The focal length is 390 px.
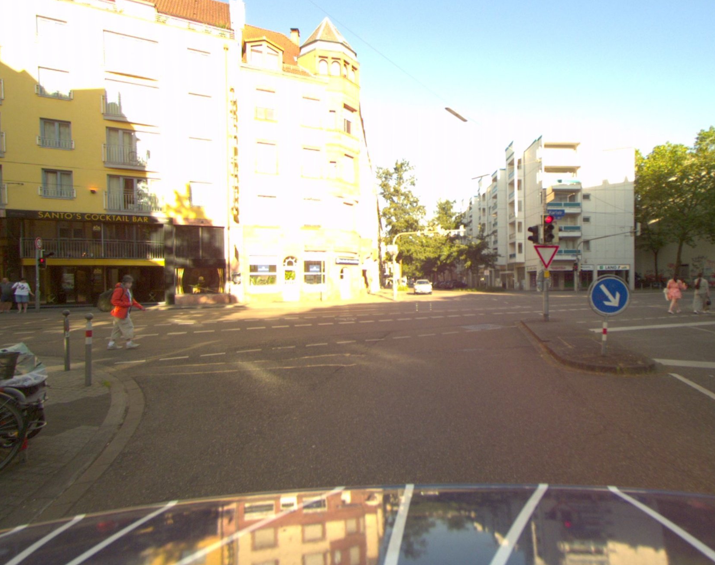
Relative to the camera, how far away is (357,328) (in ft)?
41.2

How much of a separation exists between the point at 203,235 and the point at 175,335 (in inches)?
617

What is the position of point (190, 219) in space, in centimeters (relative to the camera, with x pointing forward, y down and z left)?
(2597, -385, 997)

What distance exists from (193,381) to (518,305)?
18.7 meters

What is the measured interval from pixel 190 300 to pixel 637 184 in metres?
52.6

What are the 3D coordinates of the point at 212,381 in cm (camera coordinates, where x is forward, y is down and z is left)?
(694, 165, 233)

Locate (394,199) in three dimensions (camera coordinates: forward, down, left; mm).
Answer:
(63358, -13303, -6430)

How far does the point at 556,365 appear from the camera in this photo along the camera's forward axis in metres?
6.39

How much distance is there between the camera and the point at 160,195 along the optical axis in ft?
84.2

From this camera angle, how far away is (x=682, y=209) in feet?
146

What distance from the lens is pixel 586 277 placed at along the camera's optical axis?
183ft

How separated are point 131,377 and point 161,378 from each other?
0.73 m

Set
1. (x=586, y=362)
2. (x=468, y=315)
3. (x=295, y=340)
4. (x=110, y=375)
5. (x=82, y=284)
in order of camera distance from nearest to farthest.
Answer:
(x=586, y=362)
(x=110, y=375)
(x=295, y=340)
(x=468, y=315)
(x=82, y=284)

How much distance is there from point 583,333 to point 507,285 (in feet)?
167

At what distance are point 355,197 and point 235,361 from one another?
2329 cm

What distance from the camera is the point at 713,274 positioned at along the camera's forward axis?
47224 mm

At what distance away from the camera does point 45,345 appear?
11.1m

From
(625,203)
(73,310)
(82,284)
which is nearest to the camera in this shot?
(73,310)

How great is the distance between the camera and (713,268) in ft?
155

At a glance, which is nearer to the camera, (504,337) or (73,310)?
(504,337)

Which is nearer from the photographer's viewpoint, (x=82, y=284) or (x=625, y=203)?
(x=82, y=284)

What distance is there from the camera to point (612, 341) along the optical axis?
28.8 ft

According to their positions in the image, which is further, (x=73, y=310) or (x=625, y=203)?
(x=625, y=203)
